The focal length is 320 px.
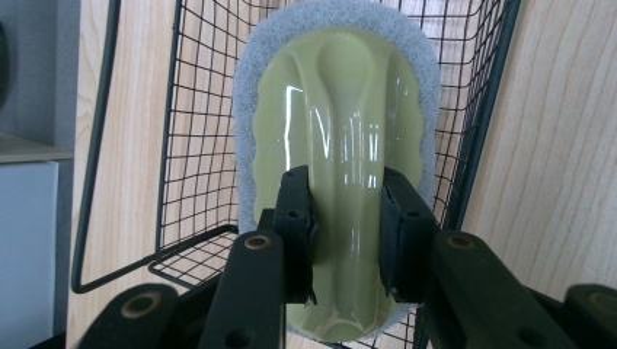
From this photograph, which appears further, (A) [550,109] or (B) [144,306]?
(A) [550,109]

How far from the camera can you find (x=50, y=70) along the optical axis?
1.195m

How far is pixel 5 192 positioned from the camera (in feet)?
3.370

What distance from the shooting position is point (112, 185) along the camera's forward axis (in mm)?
304

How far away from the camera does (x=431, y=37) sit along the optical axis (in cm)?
18.4

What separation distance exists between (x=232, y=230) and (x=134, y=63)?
0.563 ft

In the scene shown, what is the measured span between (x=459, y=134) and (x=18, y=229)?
1433 millimetres

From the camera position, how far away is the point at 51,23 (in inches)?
45.66

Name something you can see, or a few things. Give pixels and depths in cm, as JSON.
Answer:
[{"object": "green-backed scrubber", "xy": [342, 137], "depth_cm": 8.6}]

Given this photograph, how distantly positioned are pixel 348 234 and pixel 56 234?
4.914ft

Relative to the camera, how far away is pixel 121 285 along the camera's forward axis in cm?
31.9

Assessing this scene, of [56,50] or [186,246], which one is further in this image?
[56,50]

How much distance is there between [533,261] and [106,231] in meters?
0.359

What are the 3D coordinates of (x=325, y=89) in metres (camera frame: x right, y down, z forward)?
(0.004, -0.023, 0.085)

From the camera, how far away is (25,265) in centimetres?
113.4

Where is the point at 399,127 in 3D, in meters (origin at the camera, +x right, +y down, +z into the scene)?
(0.030, -0.016, 0.104)

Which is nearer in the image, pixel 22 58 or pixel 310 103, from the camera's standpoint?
pixel 310 103

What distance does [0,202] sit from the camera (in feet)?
3.365
